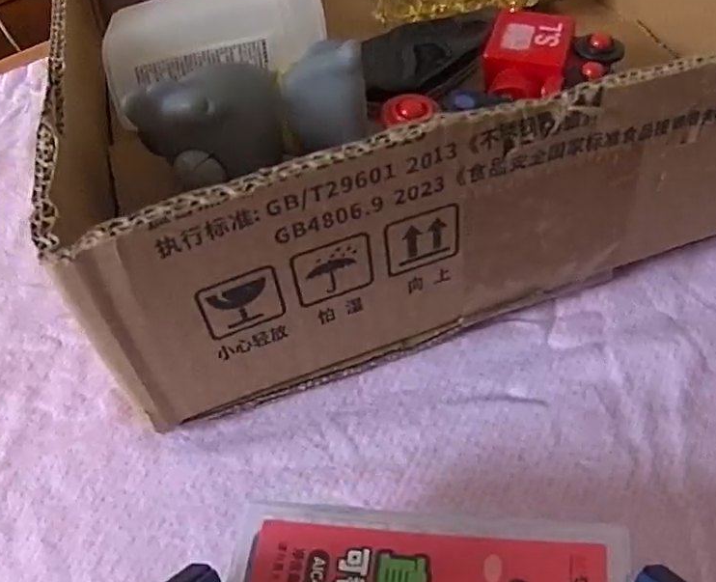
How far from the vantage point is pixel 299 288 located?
178 mm

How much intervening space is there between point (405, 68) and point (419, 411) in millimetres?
132

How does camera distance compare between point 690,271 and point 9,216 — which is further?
point 9,216

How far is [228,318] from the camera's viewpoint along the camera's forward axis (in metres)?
0.18

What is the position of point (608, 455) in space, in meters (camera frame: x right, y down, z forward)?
(0.069, 0.044, 0.185)

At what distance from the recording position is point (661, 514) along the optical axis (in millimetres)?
172

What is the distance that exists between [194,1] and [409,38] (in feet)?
0.28

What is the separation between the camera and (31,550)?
18.2cm

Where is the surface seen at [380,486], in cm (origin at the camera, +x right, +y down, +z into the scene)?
(0.6, 5.2, 18.6)

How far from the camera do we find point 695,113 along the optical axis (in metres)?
0.18

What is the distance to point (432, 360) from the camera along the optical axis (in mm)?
212

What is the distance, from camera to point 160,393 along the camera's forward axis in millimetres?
186

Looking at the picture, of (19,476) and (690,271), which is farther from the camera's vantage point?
(690,271)

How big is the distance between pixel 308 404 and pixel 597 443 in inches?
3.26

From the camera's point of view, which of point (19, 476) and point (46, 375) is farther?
point (46, 375)

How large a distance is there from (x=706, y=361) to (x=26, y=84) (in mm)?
352

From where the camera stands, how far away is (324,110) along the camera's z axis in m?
0.21

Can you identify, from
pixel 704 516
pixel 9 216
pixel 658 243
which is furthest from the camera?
pixel 9 216

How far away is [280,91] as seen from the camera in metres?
0.21

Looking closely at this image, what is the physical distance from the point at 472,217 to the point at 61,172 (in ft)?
0.35

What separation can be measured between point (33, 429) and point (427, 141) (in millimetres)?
149

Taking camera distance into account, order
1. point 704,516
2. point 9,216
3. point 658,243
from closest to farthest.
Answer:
point 704,516, point 658,243, point 9,216

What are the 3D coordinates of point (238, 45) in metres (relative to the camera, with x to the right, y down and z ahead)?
(-0.044, -0.089, 0.247)
